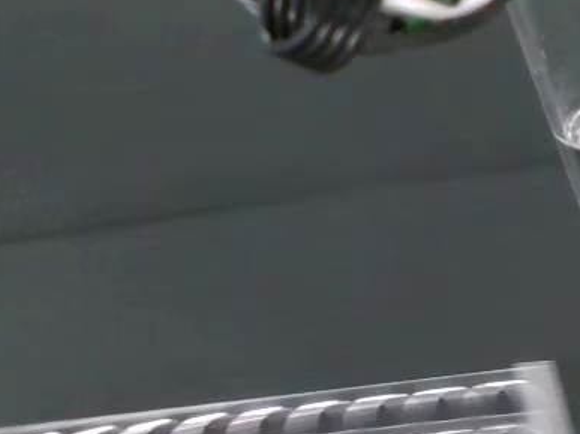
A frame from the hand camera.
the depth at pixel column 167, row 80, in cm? Estimated at 65 centimeters.
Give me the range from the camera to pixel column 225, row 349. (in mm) Maybe 481 millimeters.
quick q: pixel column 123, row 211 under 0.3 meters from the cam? no
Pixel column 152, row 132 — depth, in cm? Around 61 centimeters.
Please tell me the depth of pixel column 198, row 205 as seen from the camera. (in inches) Looks like 22 inches.
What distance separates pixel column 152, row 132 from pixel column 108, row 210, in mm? I get 69 millimeters.
